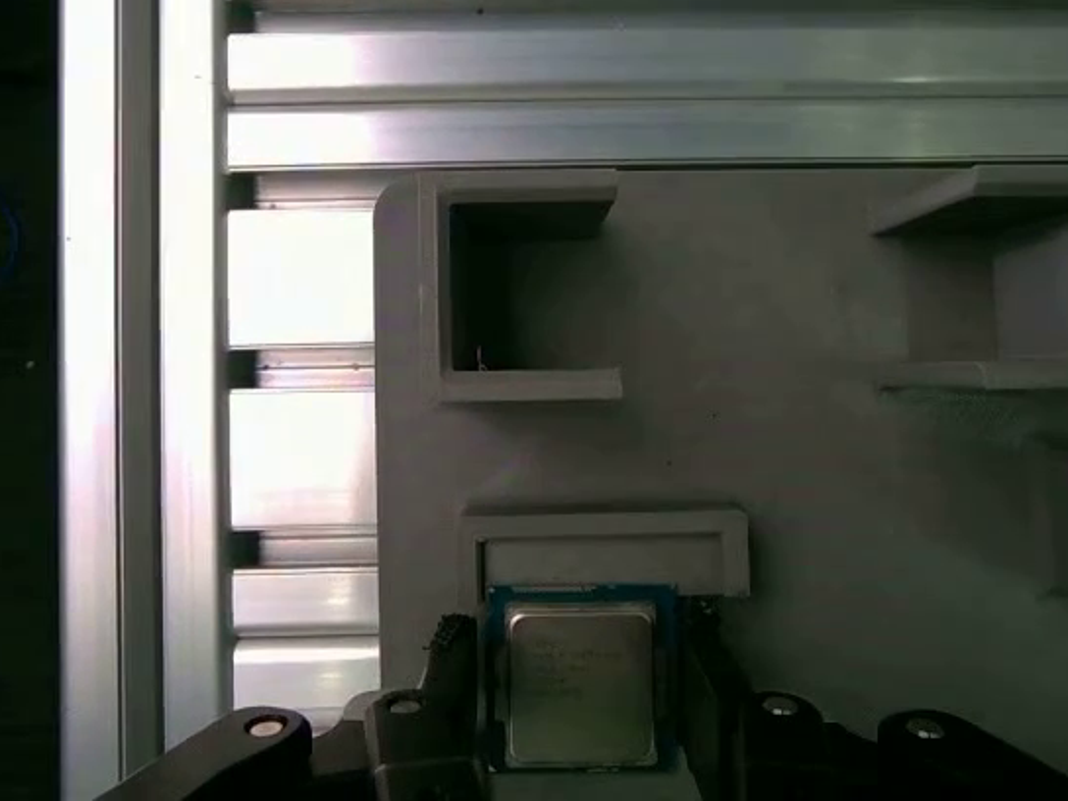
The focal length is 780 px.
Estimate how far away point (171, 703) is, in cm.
17.2
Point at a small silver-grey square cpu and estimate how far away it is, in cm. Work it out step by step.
Location: (578, 654)
Edges: (507, 684), (654, 684)
Size in pixels = 654 − 507 = 147 px
True size ≈ 2.9 cm
Depth = focal length × true size / size in pixels = 780 × 2.9 / 147 = 15.4 cm
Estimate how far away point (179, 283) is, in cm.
17.4
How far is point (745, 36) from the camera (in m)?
0.179
